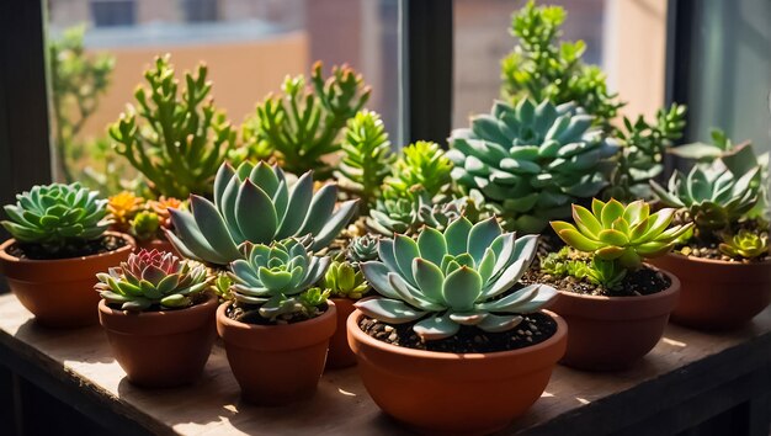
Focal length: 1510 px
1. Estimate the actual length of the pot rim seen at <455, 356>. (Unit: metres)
0.148 metres
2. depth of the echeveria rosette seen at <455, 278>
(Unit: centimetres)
106.7 centimetres
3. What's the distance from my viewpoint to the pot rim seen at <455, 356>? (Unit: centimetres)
105.7 centimetres
